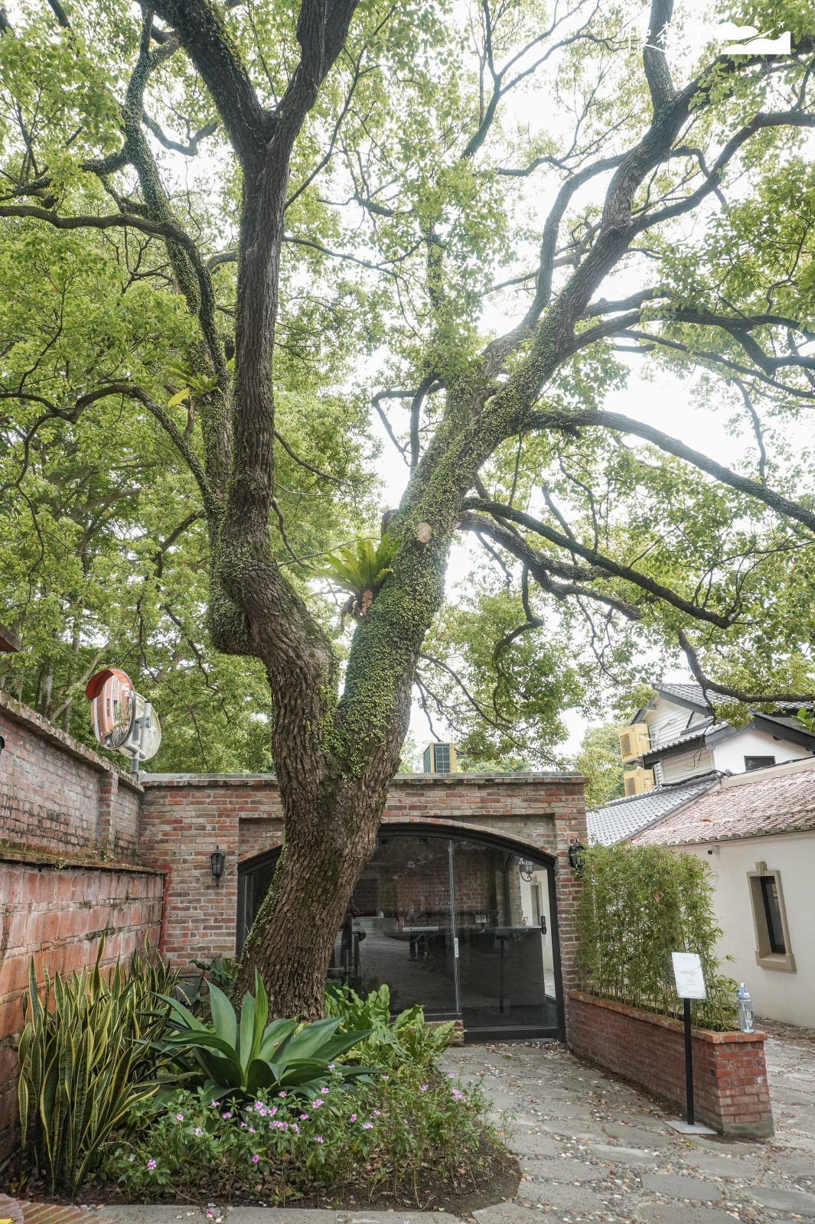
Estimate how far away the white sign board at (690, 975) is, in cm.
570.3
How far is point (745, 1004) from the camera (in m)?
5.762
